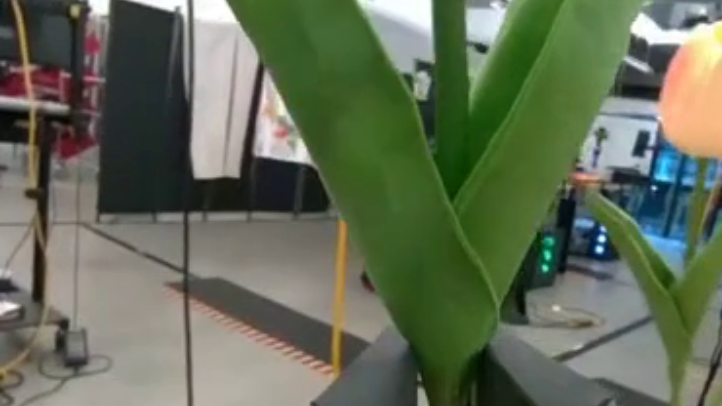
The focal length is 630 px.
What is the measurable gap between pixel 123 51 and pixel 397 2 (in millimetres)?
2113

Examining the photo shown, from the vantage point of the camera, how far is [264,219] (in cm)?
585.4

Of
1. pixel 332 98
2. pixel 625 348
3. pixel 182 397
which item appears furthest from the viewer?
pixel 625 348

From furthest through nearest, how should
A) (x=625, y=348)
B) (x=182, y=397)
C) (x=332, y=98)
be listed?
(x=625, y=348) → (x=182, y=397) → (x=332, y=98)

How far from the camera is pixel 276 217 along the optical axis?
5.96 m

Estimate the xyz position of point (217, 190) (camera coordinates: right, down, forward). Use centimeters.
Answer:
(-123.2, -10.0, 553.9)

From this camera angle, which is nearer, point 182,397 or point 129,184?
point 182,397

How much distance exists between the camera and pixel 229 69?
5.40 metres

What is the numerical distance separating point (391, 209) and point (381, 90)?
0.01 metres

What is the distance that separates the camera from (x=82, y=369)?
2.48 meters

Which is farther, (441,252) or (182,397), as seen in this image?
(182,397)

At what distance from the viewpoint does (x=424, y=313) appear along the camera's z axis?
0.09 meters

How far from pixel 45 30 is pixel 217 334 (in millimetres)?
1502

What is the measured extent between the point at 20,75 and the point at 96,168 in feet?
8.67

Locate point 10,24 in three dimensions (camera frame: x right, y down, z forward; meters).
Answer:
(-1.240, -0.628, 2.333)

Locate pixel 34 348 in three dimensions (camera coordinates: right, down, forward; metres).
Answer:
(-1.338, 0.598, 2.591)

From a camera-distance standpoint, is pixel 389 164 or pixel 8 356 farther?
pixel 8 356

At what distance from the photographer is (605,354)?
3491mm

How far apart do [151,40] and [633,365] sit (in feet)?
13.44

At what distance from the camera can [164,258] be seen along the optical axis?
420.4cm

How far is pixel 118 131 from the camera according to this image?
193.47 inches

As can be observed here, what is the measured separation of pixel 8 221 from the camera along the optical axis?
13.390 ft

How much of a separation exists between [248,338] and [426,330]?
3.08 meters
